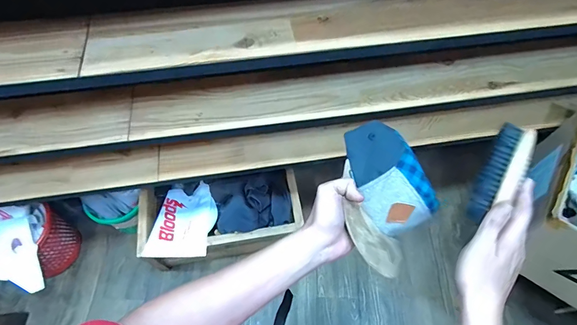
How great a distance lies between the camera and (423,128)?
1.138 m

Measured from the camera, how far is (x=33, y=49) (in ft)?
2.145

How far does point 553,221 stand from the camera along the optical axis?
0.829 meters

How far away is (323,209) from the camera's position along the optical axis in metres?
0.410

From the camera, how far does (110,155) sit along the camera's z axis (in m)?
1.059

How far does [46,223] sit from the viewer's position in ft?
4.159

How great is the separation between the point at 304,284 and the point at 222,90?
0.932 m

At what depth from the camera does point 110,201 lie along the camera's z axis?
128.0 cm

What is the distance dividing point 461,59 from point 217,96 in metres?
0.720

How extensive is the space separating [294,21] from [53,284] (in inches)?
60.62

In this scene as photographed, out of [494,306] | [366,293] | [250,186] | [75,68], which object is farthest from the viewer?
[366,293]

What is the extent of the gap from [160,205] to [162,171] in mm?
415

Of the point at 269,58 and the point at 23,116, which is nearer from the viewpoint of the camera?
the point at 269,58

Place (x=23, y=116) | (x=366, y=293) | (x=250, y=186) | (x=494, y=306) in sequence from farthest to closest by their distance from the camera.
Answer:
1. (x=366, y=293)
2. (x=250, y=186)
3. (x=23, y=116)
4. (x=494, y=306)

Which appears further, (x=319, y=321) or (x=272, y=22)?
(x=319, y=321)

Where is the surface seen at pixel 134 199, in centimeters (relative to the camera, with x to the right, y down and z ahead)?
(-60.9, 14.7, 131.3)

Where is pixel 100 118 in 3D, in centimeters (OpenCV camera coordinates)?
(-48.4, -11.4, 85.5)

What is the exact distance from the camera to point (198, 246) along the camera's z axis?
1.251 metres

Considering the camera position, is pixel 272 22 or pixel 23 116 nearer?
pixel 272 22

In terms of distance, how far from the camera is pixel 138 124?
2.821 feet

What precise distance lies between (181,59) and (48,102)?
45.9cm

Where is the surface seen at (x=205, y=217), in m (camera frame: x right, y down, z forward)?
(-0.334, 0.222, 1.338)

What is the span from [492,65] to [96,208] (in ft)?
4.754
